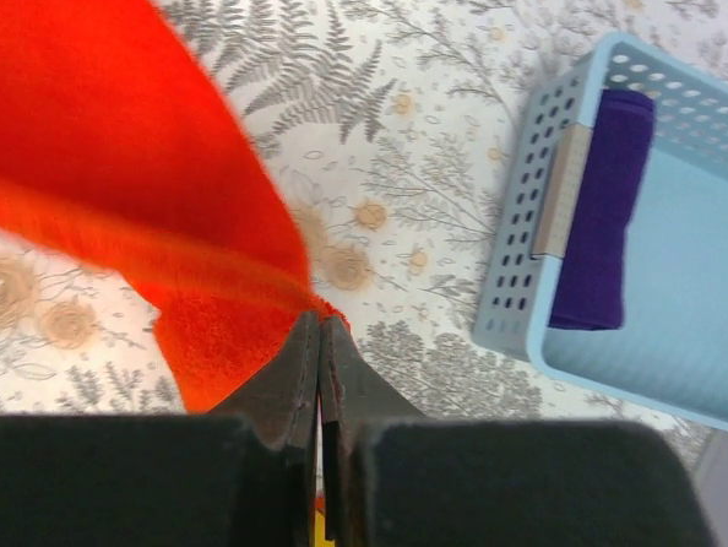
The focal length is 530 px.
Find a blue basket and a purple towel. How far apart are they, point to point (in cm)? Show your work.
Blue basket: pixel (721, 356), depth ≈ 42.8 cm
Purple towel: pixel (587, 302), depth ≈ 31.8 cm
Offset in the image plane ≈ 17.3 cm
Depth offset = 42.8 - 31.8 = 11.0 cm
Straight-line distance = √(offset in the image plane² + depth offset²) = √(17.3² + 11.0²) = 20.5 cm
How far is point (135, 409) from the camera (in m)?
0.312
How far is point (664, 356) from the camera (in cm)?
41.3
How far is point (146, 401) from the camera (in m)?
0.314
